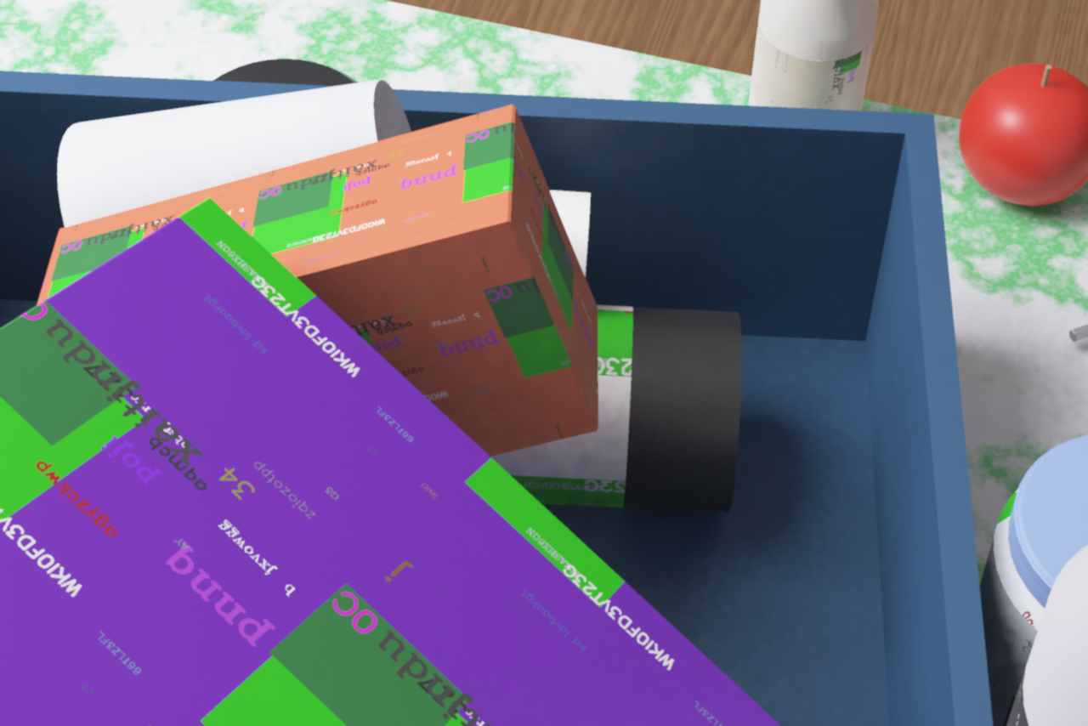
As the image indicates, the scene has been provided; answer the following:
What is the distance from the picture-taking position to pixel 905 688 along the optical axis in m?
0.780

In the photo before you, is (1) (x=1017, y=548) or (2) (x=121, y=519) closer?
(2) (x=121, y=519)

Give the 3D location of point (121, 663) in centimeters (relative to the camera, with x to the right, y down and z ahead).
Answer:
(-10.5, 7.5, 56.5)

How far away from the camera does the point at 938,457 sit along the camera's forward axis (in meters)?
0.745

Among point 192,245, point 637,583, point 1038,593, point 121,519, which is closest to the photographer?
point 121,519

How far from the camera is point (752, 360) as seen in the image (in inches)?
36.51

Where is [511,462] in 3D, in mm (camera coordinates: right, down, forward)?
(-12, 36, 829)

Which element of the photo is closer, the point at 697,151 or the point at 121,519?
the point at 121,519

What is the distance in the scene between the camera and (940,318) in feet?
2.579

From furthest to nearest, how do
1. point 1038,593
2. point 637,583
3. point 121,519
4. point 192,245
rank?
1. point 637,583
2. point 1038,593
3. point 192,245
4. point 121,519

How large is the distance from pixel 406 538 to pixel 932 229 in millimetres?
271

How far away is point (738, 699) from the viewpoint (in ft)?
2.157

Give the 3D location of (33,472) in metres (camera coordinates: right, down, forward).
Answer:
(-0.132, 0.028, 0.588)

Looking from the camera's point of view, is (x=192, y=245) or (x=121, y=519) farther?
(x=192, y=245)

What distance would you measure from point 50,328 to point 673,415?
27.3 cm

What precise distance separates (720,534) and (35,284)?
301 millimetres

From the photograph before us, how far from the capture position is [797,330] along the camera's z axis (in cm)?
93.2

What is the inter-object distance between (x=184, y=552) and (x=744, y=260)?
1.195 feet

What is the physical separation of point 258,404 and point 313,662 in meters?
0.084

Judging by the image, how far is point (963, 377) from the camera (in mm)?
928

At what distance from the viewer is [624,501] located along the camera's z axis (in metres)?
0.846

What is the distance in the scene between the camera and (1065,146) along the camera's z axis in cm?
95.3

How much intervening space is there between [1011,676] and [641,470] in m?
0.158
